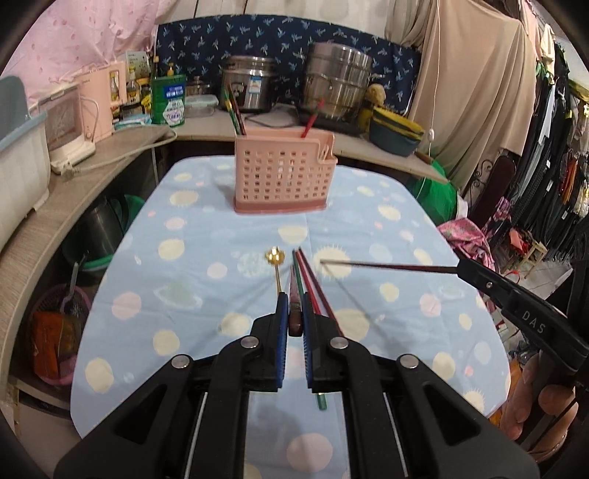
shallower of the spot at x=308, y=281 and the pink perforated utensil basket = the spot at x=308, y=281
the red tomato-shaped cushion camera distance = red tomato-shaped cushion not visible
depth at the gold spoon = 335 mm
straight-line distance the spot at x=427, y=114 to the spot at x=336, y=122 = 611 mm
